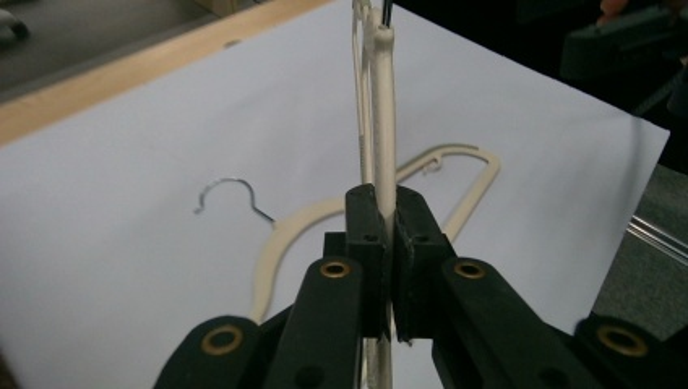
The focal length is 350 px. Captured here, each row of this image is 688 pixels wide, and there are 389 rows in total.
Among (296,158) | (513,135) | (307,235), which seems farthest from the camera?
(513,135)

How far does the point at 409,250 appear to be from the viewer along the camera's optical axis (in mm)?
71

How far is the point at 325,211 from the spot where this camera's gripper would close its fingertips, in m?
0.209

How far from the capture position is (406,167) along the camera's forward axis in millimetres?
360

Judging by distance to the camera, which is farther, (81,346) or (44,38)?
(44,38)

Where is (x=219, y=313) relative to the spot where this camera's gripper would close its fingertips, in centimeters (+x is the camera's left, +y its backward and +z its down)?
(10.3, -14.9, 8.1)

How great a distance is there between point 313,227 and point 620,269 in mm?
1002

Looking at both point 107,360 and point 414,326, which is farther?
point 107,360

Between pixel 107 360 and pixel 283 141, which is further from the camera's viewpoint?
pixel 283 141

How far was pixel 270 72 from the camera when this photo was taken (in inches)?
17.40

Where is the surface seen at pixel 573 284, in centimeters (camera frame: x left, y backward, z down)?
(-19.5, -29.7, 7.6)

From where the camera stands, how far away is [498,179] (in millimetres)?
363

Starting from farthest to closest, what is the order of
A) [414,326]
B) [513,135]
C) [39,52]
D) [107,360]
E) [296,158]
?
[39,52]
[513,135]
[296,158]
[107,360]
[414,326]

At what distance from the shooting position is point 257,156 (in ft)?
1.174

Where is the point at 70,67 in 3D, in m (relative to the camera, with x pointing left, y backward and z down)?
(1.050, -1.339, -0.490)

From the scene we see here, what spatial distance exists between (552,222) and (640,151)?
176 mm

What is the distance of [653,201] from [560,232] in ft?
3.367

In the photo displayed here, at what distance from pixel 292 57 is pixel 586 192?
1.245 feet

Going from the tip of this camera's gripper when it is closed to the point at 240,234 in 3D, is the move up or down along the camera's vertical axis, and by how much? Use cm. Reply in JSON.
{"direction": "down", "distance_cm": 2.7}

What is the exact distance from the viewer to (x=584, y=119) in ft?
1.417

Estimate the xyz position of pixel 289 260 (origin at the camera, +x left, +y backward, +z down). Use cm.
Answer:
(4.5, -29.2, 5.4)

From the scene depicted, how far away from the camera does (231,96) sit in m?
0.409

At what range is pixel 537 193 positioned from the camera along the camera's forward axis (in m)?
0.354

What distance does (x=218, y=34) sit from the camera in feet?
1.686

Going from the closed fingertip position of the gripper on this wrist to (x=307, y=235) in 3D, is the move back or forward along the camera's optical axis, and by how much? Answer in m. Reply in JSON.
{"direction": "forward", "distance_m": 0.194}

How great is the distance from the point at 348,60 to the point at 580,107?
1.000 ft

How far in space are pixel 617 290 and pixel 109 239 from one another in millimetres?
1107
